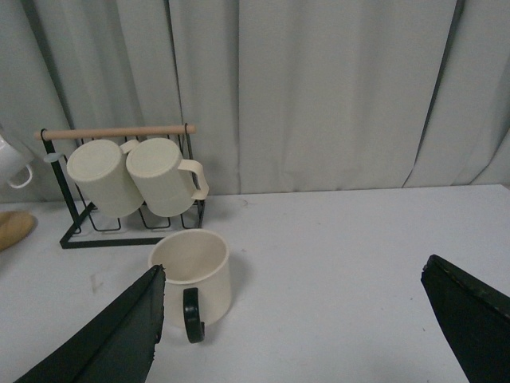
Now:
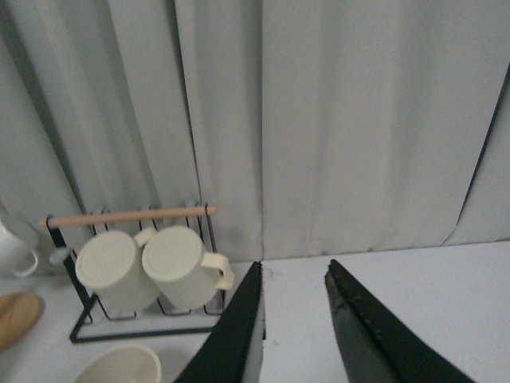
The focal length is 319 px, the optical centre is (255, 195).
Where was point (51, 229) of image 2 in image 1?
[44, 140]
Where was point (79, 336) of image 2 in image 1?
[69, 241]
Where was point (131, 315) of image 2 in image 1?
[117, 227]
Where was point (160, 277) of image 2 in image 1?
[141, 175]
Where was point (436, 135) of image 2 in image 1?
[394, 72]
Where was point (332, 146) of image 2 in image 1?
[301, 78]
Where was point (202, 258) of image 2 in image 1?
[179, 163]
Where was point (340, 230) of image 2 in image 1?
[310, 164]
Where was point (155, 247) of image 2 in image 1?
[138, 152]
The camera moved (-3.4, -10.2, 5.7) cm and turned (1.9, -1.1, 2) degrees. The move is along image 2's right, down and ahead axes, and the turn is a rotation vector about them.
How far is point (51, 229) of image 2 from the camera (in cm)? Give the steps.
In image 1: (44, 140)
Lens distortion: small
Without the rotation = (44, 140) rotated by (-1.9, 1.1, -2) degrees = (52, 159)
Parallax in y = 159 - 229 = -70 px
Pixels from centre = 159 - 195 = -36 px
Depth = (focal length * move down - pixels from centre * move ahead) / parallax = (319 * (-10.2) - (-36) * 5.7) / (-70) = (-3253.8 - (-205.2)) / (-70) = -3048.6 / (-70) = 43.6 cm
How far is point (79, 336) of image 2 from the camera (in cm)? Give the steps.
In image 1: (69, 241)
Lens distortion: small
Without the rotation = (69, 241) rotated by (-1.9, 1.1, -2) degrees = (78, 258)
Parallax in y = 258 - 336 = -78 px
Pixels from centre = 258 - 195 = 63 px
Depth = (focal length * move down - pixels from centre * move ahead) / parallax = (319 * (-10.2) - 63 * 5.7) / (-78) = (-3253.8 - 359.1) / (-78) = -3612.9 / (-78) = 46.3 cm
